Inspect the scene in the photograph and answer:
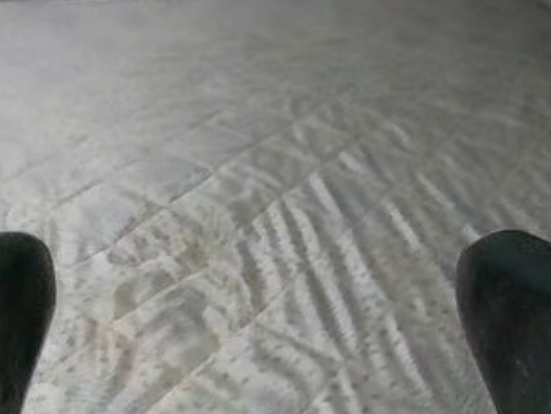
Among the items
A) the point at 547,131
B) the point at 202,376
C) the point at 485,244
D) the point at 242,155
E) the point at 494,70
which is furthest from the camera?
the point at 494,70

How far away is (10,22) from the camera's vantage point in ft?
3.873

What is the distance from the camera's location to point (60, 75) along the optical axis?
1.007 m

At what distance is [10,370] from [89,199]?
0.673 metres

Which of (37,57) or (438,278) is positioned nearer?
(438,278)

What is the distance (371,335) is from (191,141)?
0.394 m

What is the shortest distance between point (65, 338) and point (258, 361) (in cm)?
17.3

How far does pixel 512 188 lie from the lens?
0.819 metres

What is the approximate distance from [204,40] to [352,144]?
1.406 feet

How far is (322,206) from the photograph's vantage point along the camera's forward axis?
75.4 cm

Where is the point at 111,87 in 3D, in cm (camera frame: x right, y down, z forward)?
(-25.5, -18.4, 98.0)

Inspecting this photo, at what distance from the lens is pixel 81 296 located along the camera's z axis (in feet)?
1.964

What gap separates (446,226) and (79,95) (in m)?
0.567

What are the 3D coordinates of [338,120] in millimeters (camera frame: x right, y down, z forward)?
(90, -123, 938)

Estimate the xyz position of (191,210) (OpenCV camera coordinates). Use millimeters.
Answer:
(-96, 6, 728)

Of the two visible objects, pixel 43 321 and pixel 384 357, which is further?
pixel 384 357

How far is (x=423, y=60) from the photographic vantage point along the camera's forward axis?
115.2 centimetres

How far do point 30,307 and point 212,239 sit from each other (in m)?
0.596

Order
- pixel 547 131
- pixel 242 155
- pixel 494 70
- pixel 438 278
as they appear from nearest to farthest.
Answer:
pixel 438 278 < pixel 242 155 < pixel 547 131 < pixel 494 70

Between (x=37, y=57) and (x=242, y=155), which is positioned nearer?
(x=242, y=155)

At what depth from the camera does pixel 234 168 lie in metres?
0.808

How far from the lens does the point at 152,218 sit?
71.2 centimetres

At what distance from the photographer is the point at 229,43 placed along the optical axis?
3.808 feet
